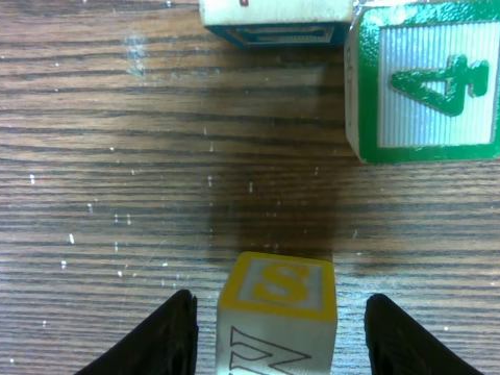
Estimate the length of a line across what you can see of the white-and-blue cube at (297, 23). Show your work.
Physical size ≈ 2.8 cm
Opposite edges: (202, 23), (350, 23)
Apparent size = 350 - 202 = 148 px
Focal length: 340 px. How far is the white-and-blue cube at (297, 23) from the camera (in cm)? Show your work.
Distance from the camera = focal length · physical size / apparent size = 340 · 2.8 / 148 = 6.4 cm
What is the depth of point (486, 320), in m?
0.11
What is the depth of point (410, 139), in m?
0.07
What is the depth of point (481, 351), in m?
0.11
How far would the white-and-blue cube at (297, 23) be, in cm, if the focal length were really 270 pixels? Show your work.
Distance from the camera = focal length · physical size / apparent size = 270 · 2.8 / 148 = 5.1 cm
